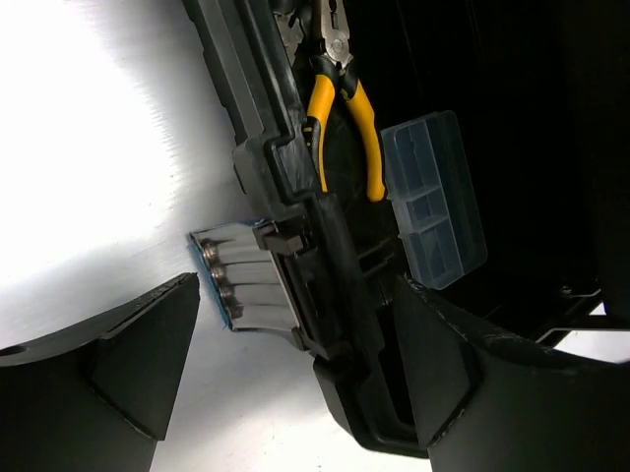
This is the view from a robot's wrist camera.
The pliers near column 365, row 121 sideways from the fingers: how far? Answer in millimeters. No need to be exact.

43 millimeters to the right

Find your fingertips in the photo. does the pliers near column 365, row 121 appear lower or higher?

higher

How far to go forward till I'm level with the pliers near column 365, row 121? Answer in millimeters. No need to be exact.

approximately 144 millimeters

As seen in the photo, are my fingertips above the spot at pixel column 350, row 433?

yes

